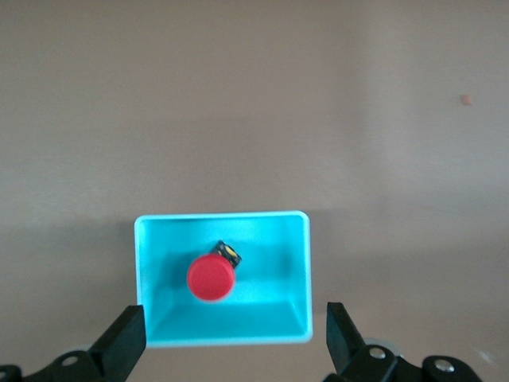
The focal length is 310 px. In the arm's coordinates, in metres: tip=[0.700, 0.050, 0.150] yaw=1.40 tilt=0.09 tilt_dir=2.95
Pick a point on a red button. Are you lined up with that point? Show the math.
Red button: at (211, 276)
Going straight down, the gripper lands at: (247, 253)
Gap right in the picture ~ -0.026 m
Gap up in the picture ~ -0.002 m
Picture right, in the arm's axes = (cos(yaw), sin(yaw)) = (cos(1.40), sin(1.40)) = (0.170, 0.985)
Picture up, in the arm's axes = (-sin(yaw), cos(yaw)) = (-0.985, 0.170)
Move = gap right * picture right + gap up * picture up = -0.026 * (0.170, 0.985) + (-0.002) * (-0.985, 0.170) = (-0.002, -0.026) m
Target = tip + move = (0.700, 0.050) + (-0.002, -0.026) = (0.698, 0.024) m
Length of the move = sqrt((-0.002)**2 + (-0.026)**2) = 0.026 m
Lined up (within 0.02 m)? 0.026 >= 0.02, so no
